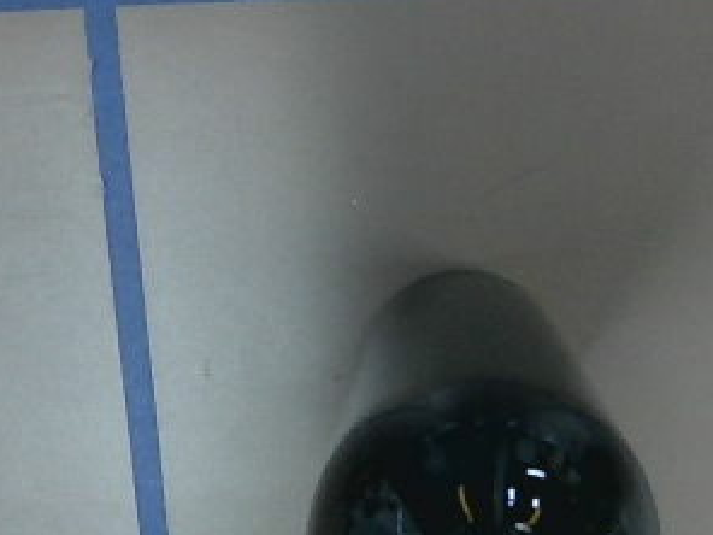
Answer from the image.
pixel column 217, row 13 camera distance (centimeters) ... 35.4
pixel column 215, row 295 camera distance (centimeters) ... 37.0
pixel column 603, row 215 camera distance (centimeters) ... 35.7
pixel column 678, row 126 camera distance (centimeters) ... 35.1
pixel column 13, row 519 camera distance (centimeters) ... 38.8
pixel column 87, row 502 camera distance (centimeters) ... 38.5
